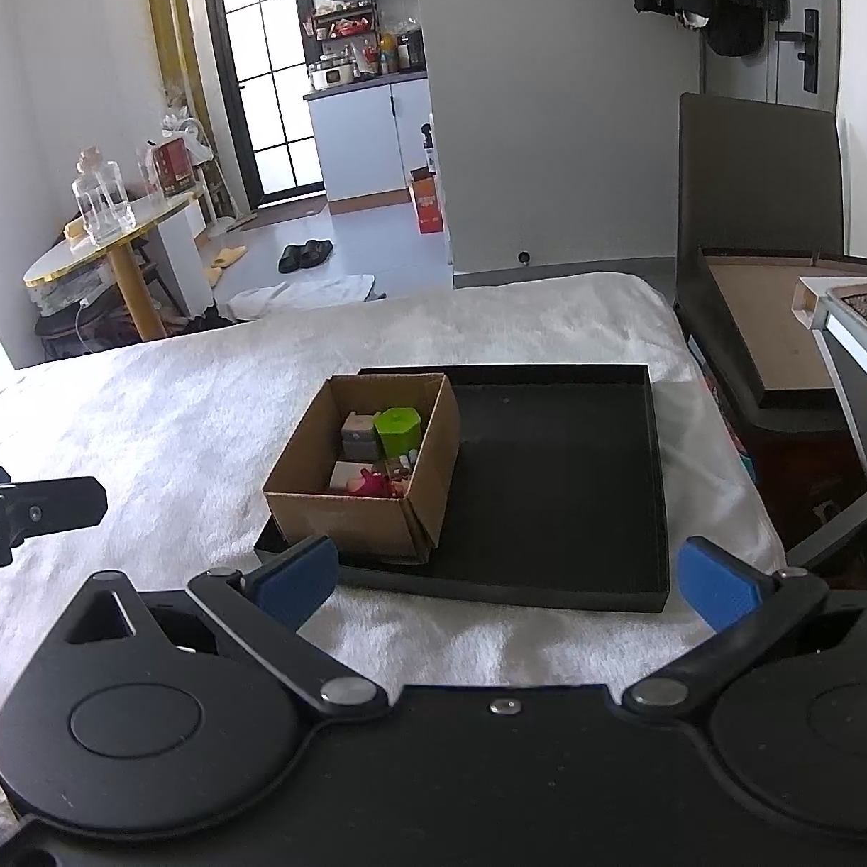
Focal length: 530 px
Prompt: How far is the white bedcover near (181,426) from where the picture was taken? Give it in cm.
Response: About 70.0 centimeters

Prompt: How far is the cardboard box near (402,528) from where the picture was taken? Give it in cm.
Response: About 43.6 centimeters

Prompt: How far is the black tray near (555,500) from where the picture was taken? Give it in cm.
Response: About 53.9 centimeters

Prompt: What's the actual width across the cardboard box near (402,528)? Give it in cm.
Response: About 17.3 centimeters

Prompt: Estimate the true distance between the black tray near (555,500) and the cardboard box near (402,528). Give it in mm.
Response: About 173 millimeters

